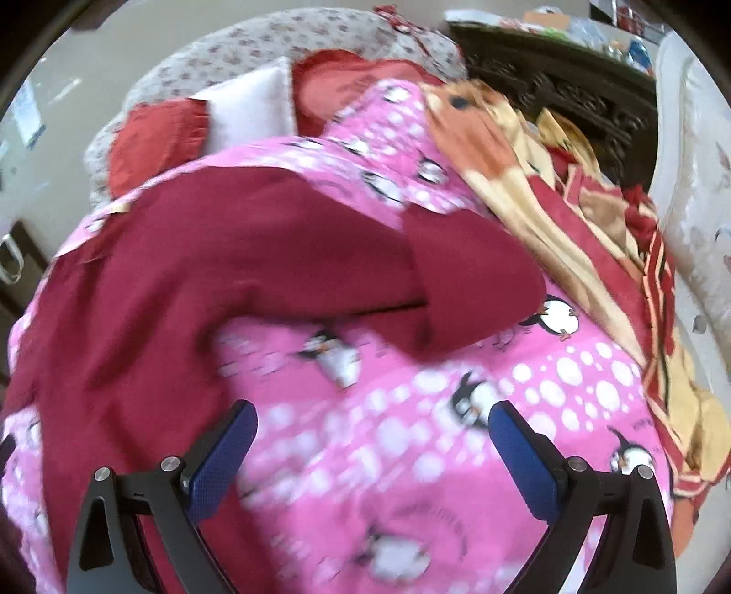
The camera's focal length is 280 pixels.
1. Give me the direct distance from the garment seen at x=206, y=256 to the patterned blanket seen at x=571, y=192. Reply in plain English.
Going straight from the garment seen at x=206, y=256 to the patterned blanket seen at x=571, y=192 covers 386 mm.
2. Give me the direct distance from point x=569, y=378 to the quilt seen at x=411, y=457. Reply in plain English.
Going straight from point x=569, y=378 to the quilt seen at x=411, y=457 covers 130 mm.
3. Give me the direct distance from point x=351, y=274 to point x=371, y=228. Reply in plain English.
Going straight from point x=351, y=274 to point x=371, y=228 covers 38 mm.
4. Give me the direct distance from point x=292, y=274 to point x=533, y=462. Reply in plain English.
Going straight from point x=292, y=274 to point x=533, y=462 covers 170 mm.
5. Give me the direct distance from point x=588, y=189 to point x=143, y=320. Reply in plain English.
Going straight from point x=588, y=189 to point x=143, y=320 covers 480 mm.
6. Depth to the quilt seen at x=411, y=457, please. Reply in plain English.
The quilt seen at x=411, y=457 has a depth from the camera of 139 mm.
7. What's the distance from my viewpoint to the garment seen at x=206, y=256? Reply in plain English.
Seen from the camera, the garment seen at x=206, y=256 lies at a depth of 178 mm.
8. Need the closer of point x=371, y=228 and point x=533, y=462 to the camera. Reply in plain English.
Out of point x=371, y=228 and point x=533, y=462, closest to the camera is point x=533, y=462.
